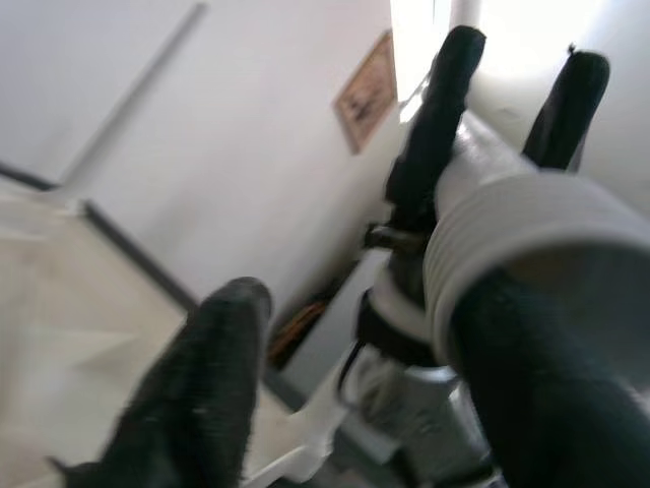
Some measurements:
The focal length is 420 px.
distance camera the surface at (476, 261) -> Close to 7.9 cm.
Report the depth value at the surface at (156, 115). -> 79.6 cm.
depth from camera for the surface at (564, 87) -> Around 16.6 cm.
Which is nearer in depth, the surface at (551, 99) or the surface at (170, 74)? -> The surface at (551, 99) is in front.
camera to the surface at (258, 292) longer than camera to the surface at (188, 41)? -> no
